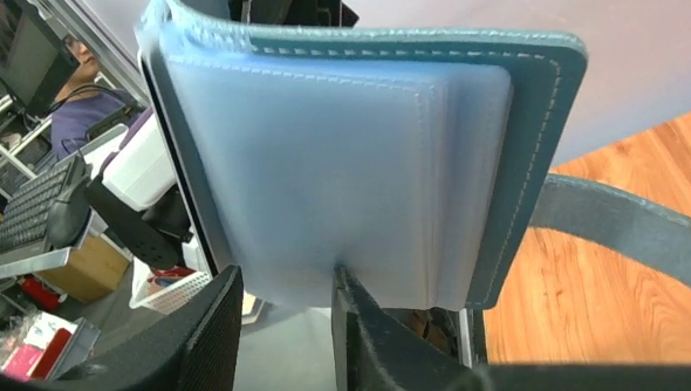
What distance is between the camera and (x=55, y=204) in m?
0.59

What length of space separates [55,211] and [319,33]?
60.0cm

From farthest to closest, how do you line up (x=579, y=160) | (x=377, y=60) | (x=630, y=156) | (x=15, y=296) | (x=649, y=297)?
(x=15, y=296) → (x=579, y=160) → (x=630, y=156) → (x=649, y=297) → (x=377, y=60)

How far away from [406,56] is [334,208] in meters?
0.04

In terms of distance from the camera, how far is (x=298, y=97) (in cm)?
10.5

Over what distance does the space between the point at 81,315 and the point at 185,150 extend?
4.39 metres

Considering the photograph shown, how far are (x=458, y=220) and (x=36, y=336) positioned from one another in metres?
3.85

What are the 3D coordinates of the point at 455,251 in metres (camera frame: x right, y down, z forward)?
(0.030, 0.015, 0.141)

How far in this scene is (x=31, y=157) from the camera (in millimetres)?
3923

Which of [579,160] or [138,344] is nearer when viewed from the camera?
[138,344]

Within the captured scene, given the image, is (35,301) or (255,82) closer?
(255,82)

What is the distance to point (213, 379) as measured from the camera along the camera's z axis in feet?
0.33

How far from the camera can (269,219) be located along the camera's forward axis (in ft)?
0.44

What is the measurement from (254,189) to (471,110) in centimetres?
5.5

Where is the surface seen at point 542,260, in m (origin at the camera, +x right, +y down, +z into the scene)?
(0.230, 0.077, 0.604)

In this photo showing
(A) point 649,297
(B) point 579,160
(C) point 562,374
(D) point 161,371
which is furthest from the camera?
(B) point 579,160

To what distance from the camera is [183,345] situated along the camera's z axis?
83 mm

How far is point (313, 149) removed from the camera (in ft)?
0.38

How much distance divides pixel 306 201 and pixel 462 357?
0.49 metres

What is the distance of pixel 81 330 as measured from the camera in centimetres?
340.4

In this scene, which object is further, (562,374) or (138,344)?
(138,344)

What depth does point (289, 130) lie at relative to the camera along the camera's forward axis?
11.2 centimetres

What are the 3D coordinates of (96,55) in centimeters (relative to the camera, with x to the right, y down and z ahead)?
(-35.8, -20.1, 70.3)
